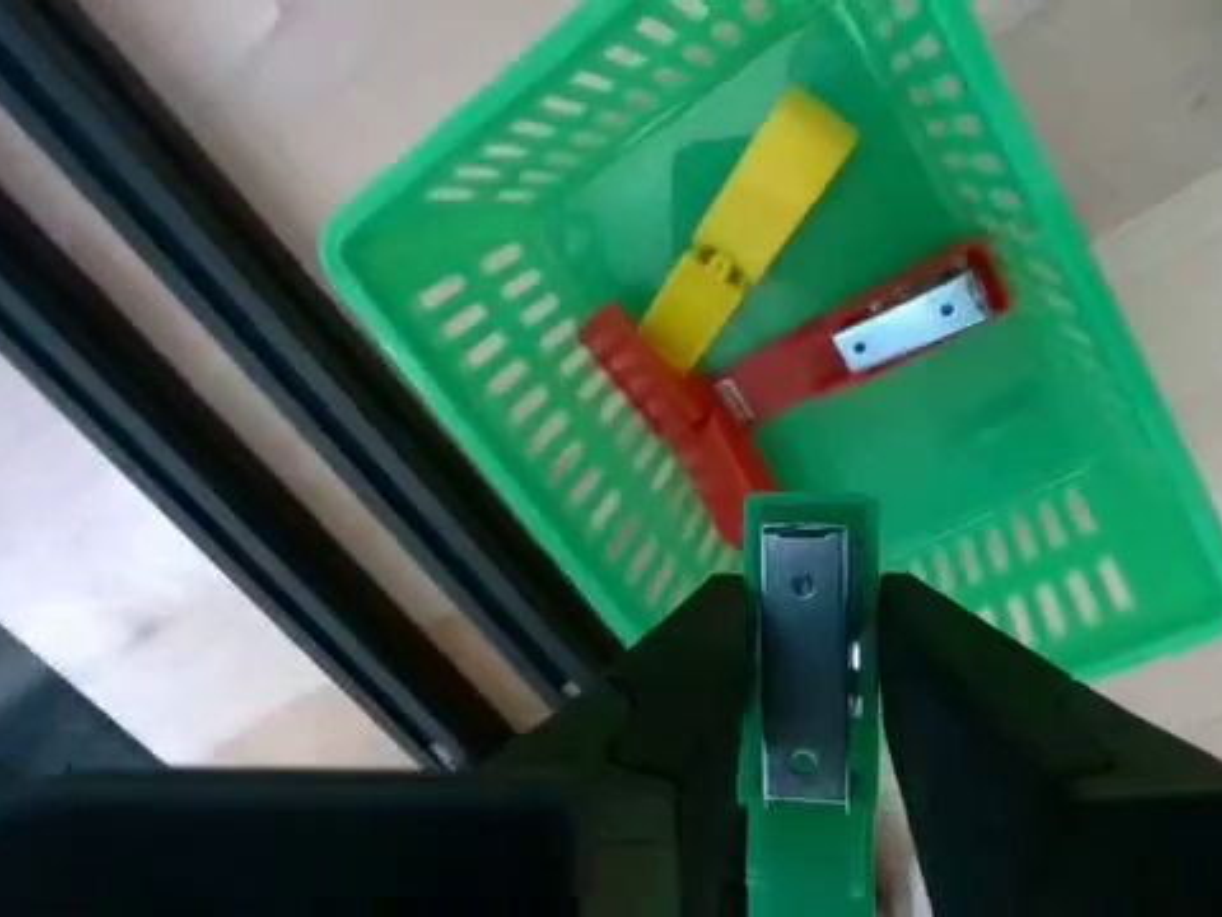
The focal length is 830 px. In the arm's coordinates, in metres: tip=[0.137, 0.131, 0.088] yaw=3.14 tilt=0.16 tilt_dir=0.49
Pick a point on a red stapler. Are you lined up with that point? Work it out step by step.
Red stapler: pixel (864, 345)
Spot straight below the gripper: (806, 610)
Gap right in the picture ≈ 0.007 m
Gap up in the picture ≈ 0.012 m
Picture right, in the arm's axes = (cos(yaw), sin(yaw)) = (cos(3.14), sin(3.14)) = (-1.000, 0.002)
Picture up, in the arm's axes = (-sin(yaw), cos(yaw)) = (-0.002, -1.000)
Move = gap right × picture right + gap up × picture up = 0.007 × (-1.000, 0.002) + 0.012 × (-0.002, -1.000) = (-0.007, -0.012) m
Target = tip + move = (0.137, 0.131) + (-0.007, -0.012) = (0.130, 0.119) m
Distance to move = √((-0.007)² + (-0.012)²) = 0.014 m
Lined up (within 0.02 m)? 0.014 < 0.02, so yes
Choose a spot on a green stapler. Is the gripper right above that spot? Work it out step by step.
Green stapler: pixel (805, 612)
Spot straight below the gripper: (806, 610)
Gap right in the picture ≈ 0.000 m
Gap up in the picture ≈ 0.007 m
Picture right, in the arm's axes = (cos(yaw), sin(yaw)) = (cos(3.14), sin(3.14)) = (-1.000, 0.002)
Picture up, in the arm's axes = (-sin(yaw), cos(yaw)) = (-0.002, -1.000)
Move = gap right × picture right + gap up × picture up = 0.000 × (-1.000, 0.002) + 0.007 × (-0.002, -1.000) = (0.000, -0.007) m
Target = tip + move = (0.137, 0.131) + (0.000, -0.007) = (0.137, 0.124) m
Distance to move = √(0.000² + (-0.007)²) = 0.007 m
Lined up (within 0.02 m)? 0.007 < 0.02, so yes
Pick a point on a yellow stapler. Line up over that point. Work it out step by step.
Yellow stapler: pixel (737, 217)
Spot straight below the gripper: (806, 610)
Gap right in the picture ≈ -0.021 m
Gap up in the picture ≈ 0.039 m
Picture right, in the arm's axes = (cos(yaw), sin(yaw)) = (cos(3.14), sin(3.14)) = (-1.000, 0.002)
Picture up, in the arm's axes = (-sin(yaw), cos(yaw)) = (-0.002, -1.000)
Move = gap right × picture right + gap up × picture up = -0.021 × (-1.000, 0.002) + 0.039 × (-0.002, -1.000) = (0.021, -0.039) m
Target = tip + move = (0.137, 0.131) + (0.021, -0.039) = (0.158, 0.092) m
Distance to move = √(0.021² + (-0.039)²) = 0.044 m
Lined up already (within 0.02 m)? 0.044 ≥ 0.02, so no
